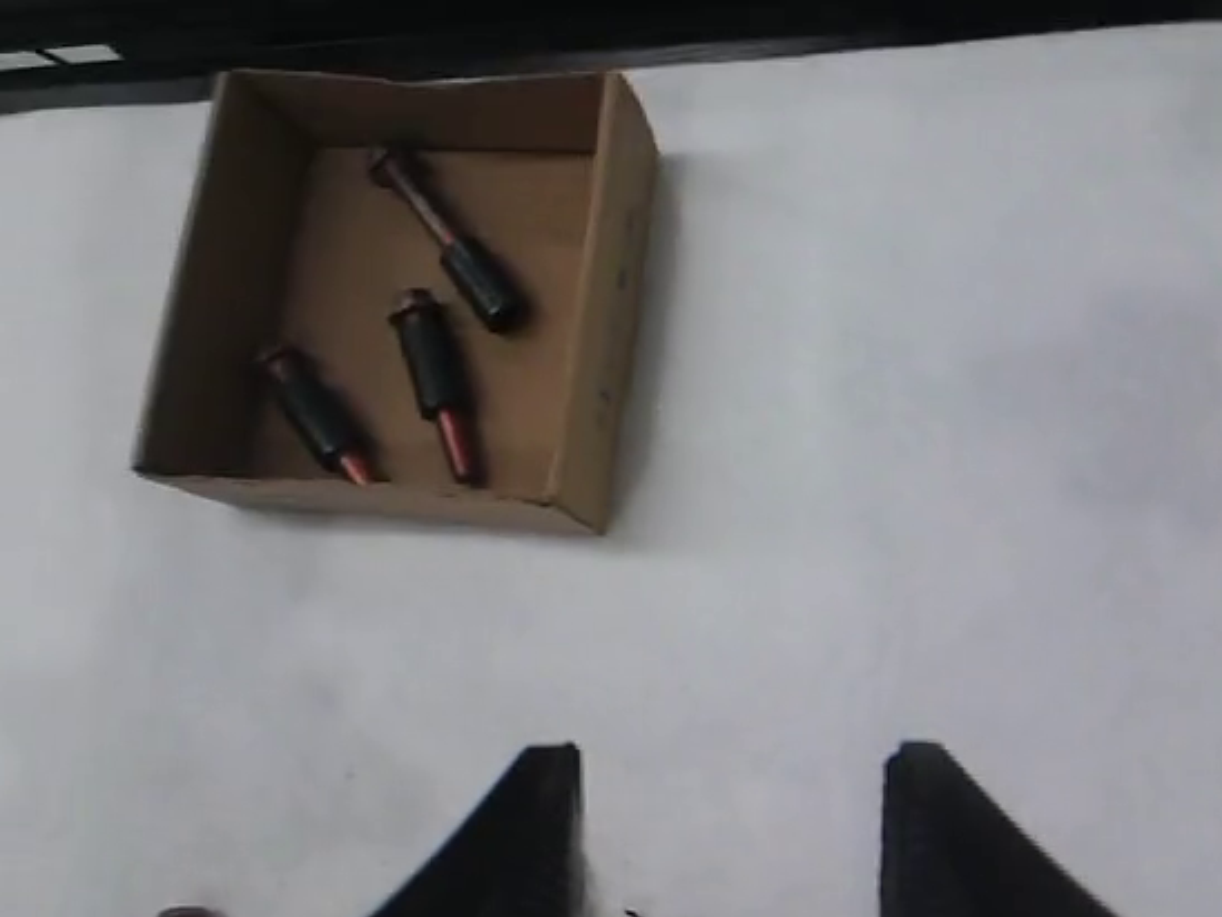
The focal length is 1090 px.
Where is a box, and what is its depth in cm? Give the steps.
Pixel: (605, 293)
Endpoints: (178, 255), (638, 317)
Size in the image = √((638 − 178)² + (317 − 255)²) = 464 px
Physical size ≈ 15.6 cm
Distance = focal length × physical size ÷ size in the image = 1090 × 15.6 ÷ 464 = 36.6 cm
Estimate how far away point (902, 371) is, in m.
0.370
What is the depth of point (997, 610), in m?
0.351
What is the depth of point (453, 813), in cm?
37.2
